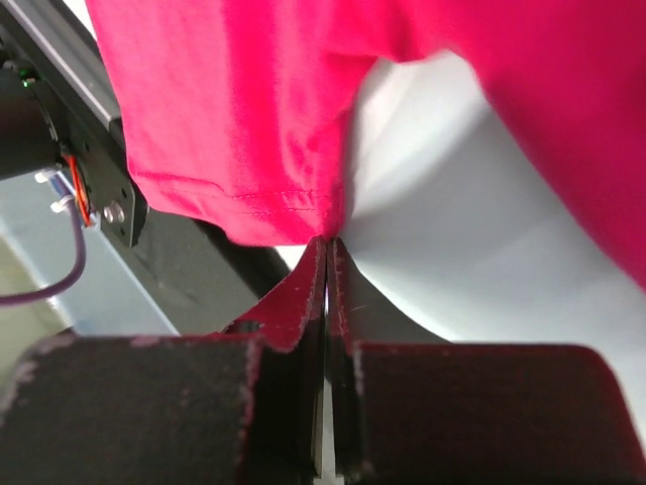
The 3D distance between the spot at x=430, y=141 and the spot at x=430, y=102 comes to 0.012 meters.
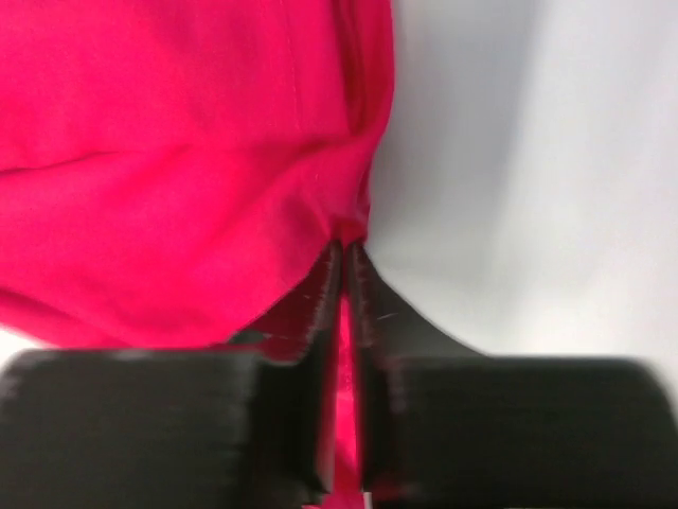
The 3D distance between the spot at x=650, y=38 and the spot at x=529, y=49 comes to 0.030 meters.
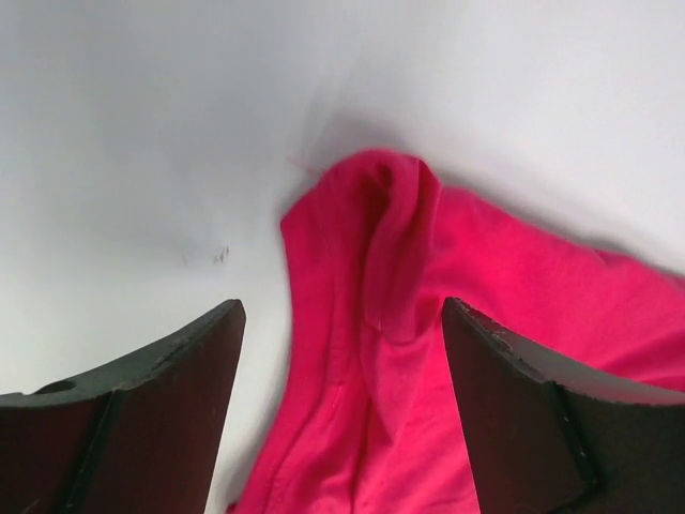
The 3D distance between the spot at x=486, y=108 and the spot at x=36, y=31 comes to 0.150 meters.
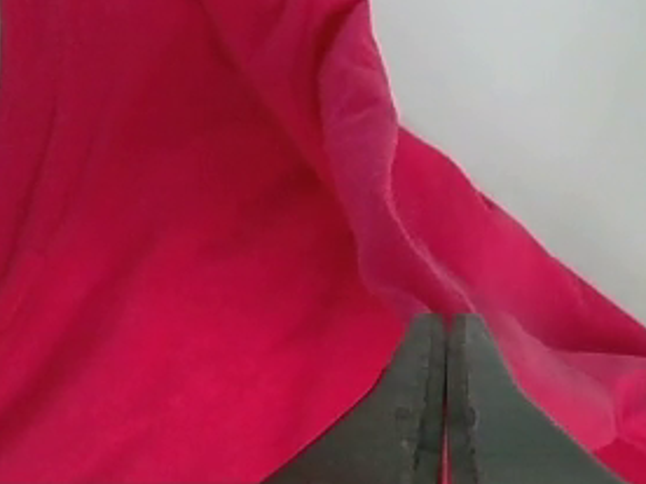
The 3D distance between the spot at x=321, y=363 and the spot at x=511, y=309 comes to 0.095 meters.
